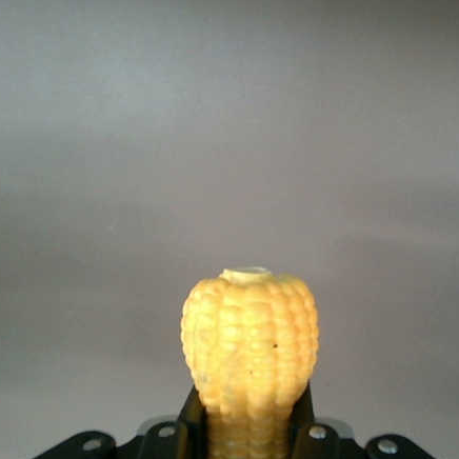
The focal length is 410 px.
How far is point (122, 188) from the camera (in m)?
0.395
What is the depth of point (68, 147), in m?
0.389
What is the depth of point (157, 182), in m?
0.390
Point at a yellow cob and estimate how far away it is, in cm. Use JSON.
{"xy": [250, 331], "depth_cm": 12.4}
